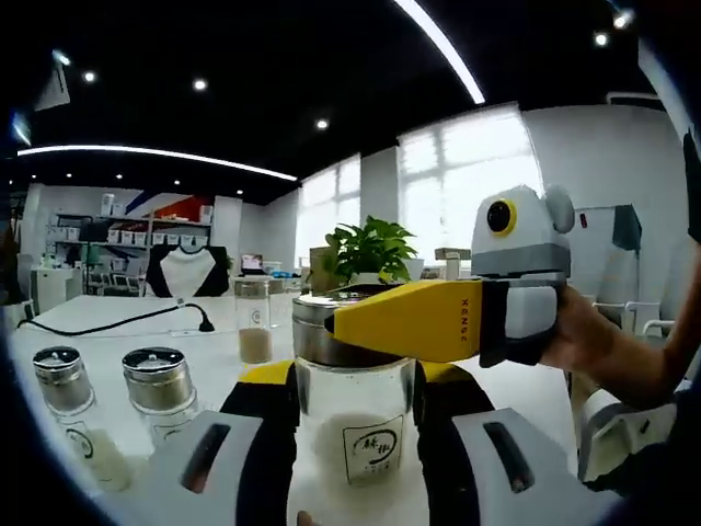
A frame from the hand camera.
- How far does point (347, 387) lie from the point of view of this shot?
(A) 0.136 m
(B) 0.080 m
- (B) 0.080 m
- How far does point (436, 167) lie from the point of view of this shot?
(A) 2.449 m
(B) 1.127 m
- (A) 2.449 m
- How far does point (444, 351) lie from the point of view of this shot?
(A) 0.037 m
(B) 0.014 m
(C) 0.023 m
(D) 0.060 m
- (D) 0.060 m
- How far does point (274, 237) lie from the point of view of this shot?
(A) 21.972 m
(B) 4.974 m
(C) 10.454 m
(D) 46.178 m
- (B) 4.974 m
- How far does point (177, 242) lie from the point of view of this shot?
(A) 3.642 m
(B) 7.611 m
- (A) 3.642 m
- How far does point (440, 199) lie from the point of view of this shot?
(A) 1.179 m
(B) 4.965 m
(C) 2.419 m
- (C) 2.419 m
